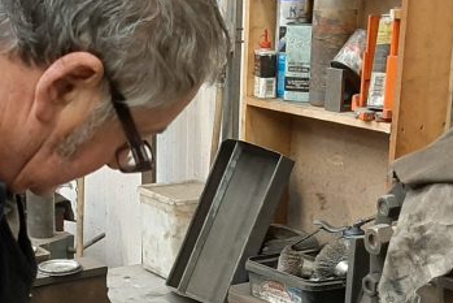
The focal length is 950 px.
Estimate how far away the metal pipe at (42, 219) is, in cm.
247.9
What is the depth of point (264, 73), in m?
2.328
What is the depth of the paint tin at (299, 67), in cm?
225.2
